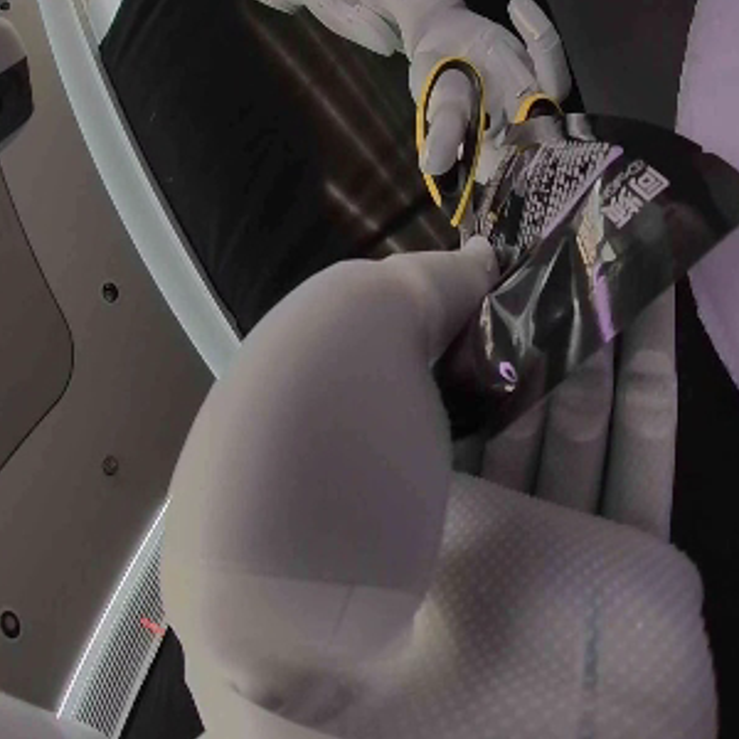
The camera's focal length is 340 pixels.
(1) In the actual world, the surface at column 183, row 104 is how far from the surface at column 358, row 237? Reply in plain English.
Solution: Straight-line distance, the surface at column 183, row 104 to the surface at column 358, row 237: 93.6 centimeters.
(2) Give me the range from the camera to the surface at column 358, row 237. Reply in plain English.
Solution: The distance from the camera to the surface at column 358, row 237 is 131.5 centimeters.
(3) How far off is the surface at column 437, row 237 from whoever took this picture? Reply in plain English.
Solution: The camera is separated from the surface at column 437, row 237 by 125.1 centimeters.
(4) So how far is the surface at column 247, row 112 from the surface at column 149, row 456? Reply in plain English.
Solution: The surface at column 247, row 112 and the surface at column 149, row 456 sit about 116.8 centimeters from each other.
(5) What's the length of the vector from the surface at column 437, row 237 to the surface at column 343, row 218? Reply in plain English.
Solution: The Euclidean distance from the surface at column 437, row 237 to the surface at column 343, row 218 measures 38.4 centimeters.
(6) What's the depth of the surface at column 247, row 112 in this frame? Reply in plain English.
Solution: The depth of the surface at column 247, row 112 is 115.3 centimeters.
